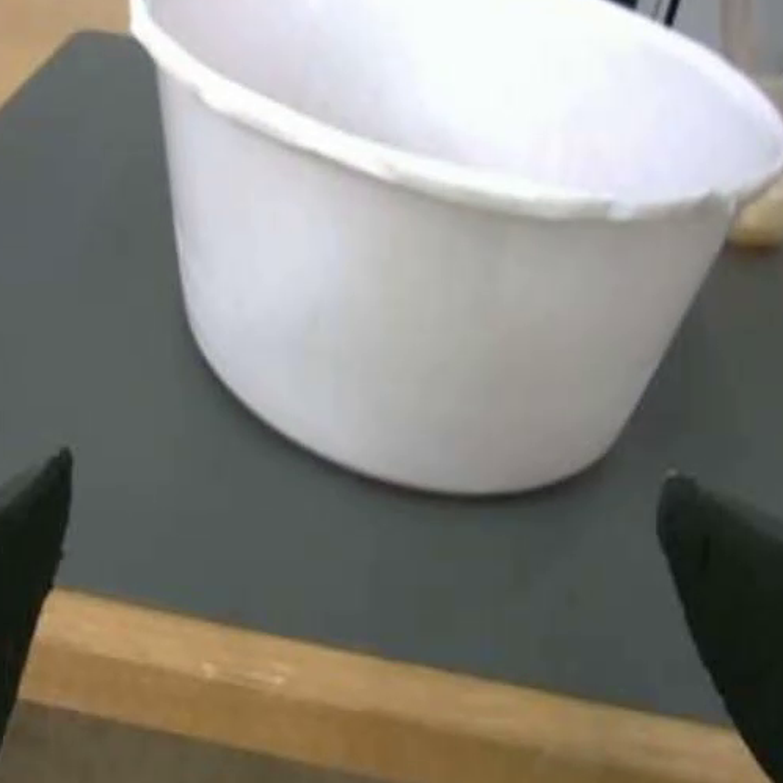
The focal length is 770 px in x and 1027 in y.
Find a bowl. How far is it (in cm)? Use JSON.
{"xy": [458, 181], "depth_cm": 18.2}
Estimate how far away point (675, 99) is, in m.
0.299
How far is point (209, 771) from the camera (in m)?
1.027
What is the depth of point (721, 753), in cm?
21.0
